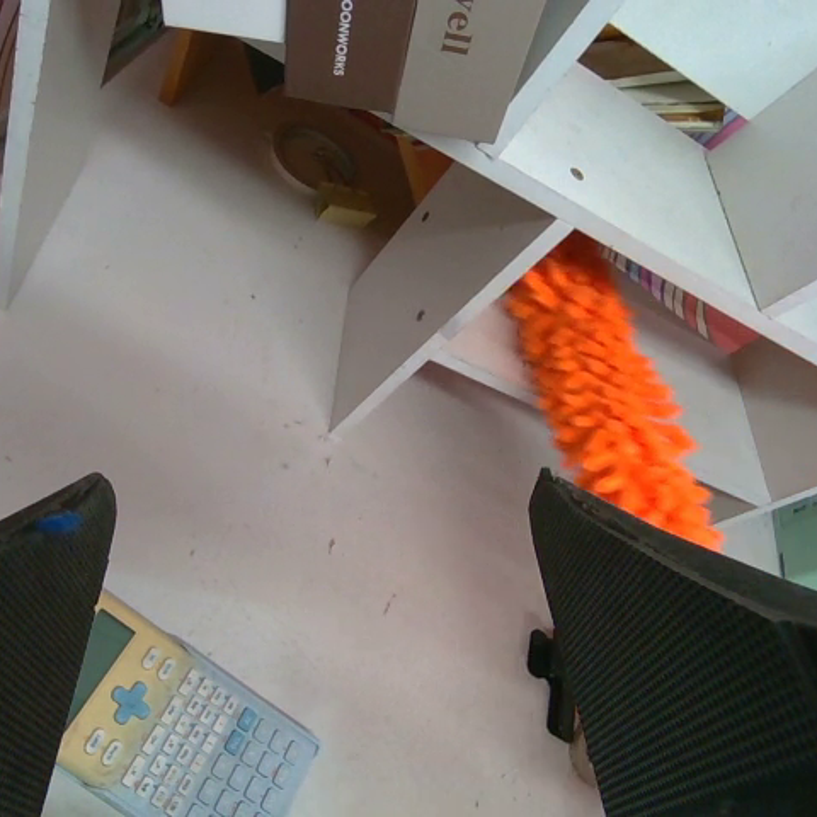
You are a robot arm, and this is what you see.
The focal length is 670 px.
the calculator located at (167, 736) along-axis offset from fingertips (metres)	0.006
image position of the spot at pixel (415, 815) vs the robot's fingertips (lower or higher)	lower
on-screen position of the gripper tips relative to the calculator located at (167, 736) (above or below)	above
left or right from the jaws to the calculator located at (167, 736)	left
